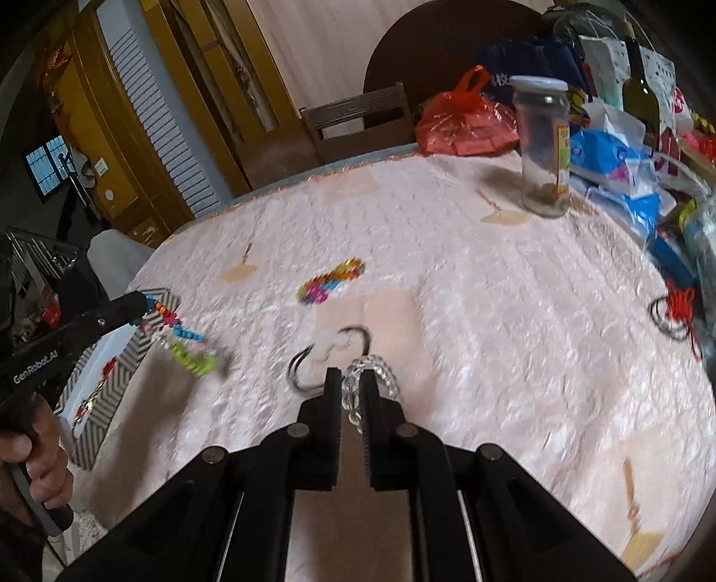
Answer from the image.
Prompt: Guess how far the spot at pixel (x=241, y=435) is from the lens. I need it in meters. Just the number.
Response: 0.202

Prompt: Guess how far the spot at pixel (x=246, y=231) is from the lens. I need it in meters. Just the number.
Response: 0.499

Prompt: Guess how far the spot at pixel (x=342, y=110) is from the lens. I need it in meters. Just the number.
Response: 0.800

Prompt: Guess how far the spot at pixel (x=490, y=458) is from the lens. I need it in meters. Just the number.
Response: 0.057

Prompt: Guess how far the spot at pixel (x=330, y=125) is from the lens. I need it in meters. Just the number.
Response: 0.842

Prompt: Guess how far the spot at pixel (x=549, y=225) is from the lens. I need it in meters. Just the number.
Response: 0.250

